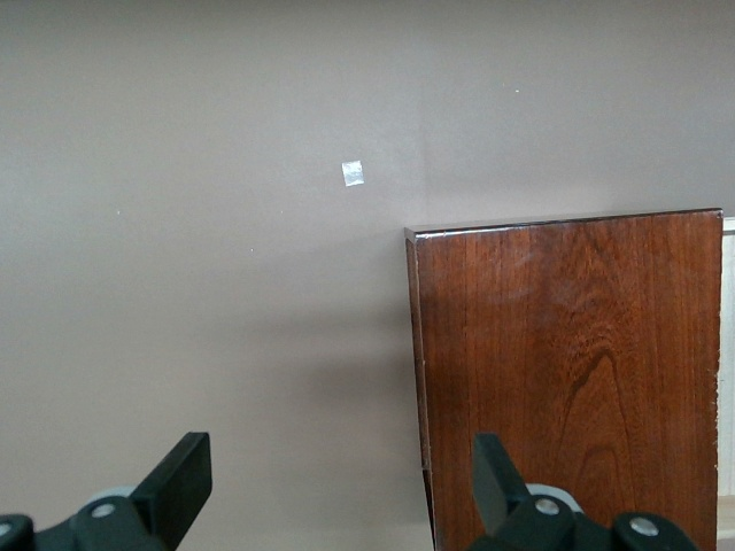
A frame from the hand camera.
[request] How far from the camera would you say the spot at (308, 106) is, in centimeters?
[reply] Its depth is about 55.5 centimeters.
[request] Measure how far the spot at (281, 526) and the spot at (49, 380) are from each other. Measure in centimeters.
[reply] They're about 38.2 centimeters apart.
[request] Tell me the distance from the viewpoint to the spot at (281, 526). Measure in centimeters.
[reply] Maybe 63.2 centimeters.
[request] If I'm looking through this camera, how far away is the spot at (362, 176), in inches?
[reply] 22.3 inches.
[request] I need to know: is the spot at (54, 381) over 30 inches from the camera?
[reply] no
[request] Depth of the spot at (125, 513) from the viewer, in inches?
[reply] Its depth is about 4.4 inches.
